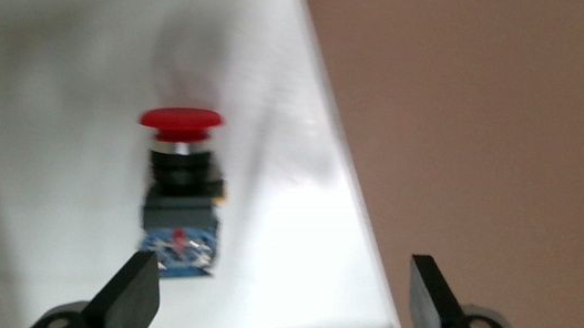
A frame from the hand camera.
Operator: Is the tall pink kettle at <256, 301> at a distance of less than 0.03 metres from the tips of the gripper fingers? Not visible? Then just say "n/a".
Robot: n/a
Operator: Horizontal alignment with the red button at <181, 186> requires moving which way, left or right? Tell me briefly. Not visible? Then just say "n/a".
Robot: Left, judging by the image.
